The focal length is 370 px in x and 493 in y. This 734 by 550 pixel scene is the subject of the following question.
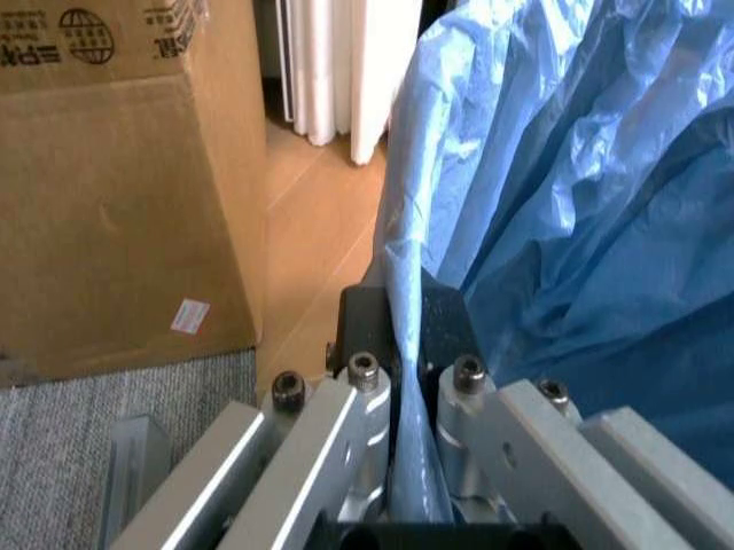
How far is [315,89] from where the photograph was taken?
58.6 cm

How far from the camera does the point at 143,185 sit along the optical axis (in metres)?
0.283

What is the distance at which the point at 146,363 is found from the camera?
437 millimetres

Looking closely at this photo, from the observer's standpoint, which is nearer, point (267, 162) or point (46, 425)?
point (46, 425)

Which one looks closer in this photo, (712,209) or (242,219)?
(712,209)

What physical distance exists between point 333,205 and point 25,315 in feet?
1.251

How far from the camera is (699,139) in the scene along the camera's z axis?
0.175m

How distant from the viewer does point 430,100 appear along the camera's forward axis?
4.77 inches

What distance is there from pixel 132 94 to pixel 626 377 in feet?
1.112

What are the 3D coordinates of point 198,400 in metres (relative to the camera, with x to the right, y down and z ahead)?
(-0.195, 0.110, 0.437)

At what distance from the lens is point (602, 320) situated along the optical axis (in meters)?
0.226

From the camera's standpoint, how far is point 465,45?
133 millimetres

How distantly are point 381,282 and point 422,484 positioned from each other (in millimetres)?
49

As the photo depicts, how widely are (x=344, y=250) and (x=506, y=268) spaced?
35.1cm

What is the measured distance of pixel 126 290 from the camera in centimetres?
35.0

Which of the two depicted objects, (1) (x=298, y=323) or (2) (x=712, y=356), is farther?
(1) (x=298, y=323)

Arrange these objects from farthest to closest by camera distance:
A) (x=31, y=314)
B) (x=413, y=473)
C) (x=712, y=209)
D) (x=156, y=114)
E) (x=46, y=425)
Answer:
(x=46, y=425), (x=31, y=314), (x=156, y=114), (x=712, y=209), (x=413, y=473)

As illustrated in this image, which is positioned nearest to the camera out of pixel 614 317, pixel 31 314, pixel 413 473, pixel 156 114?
pixel 413 473

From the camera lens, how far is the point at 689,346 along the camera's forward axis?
19.7cm

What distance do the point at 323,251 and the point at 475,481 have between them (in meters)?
0.470

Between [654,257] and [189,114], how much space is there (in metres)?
0.297

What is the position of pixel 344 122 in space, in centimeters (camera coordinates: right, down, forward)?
(-3.2, -19.8, 63.1)

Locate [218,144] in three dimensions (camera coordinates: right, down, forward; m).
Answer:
(-0.121, -0.082, 0.307)
